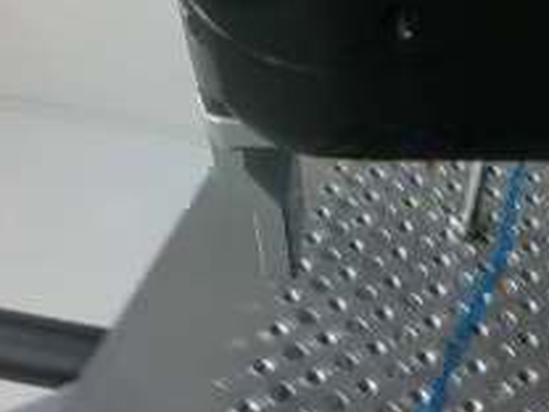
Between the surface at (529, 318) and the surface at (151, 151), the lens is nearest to the surface at (529, 318).
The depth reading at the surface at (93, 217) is 146.5 centimetres.
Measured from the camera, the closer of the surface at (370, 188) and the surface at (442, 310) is the surface at (442, 310).
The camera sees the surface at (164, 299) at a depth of 33.6 centimetres.
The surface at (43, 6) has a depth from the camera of 157.4 centimetres.
